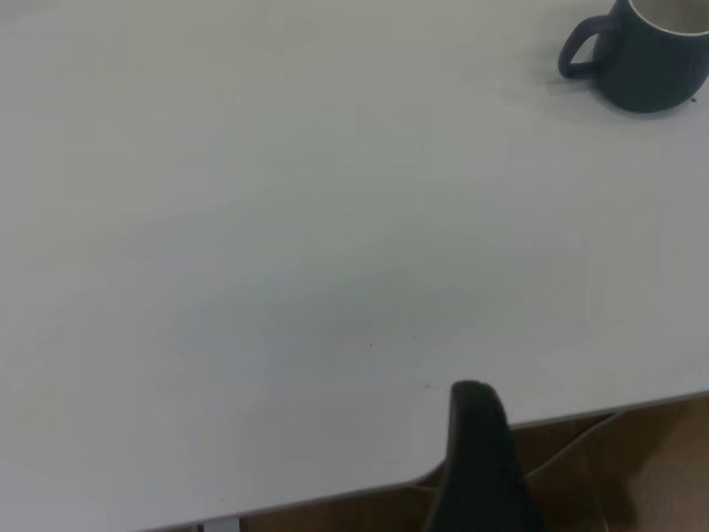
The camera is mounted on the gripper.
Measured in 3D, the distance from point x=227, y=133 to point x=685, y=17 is 37.6 cm.
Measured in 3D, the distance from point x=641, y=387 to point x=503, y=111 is 25.3 cm.
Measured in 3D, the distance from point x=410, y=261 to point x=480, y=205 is 7.5 cm.
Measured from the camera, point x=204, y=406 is 47.4 cm away.
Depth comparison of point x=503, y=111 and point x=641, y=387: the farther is point x=503, y=111.
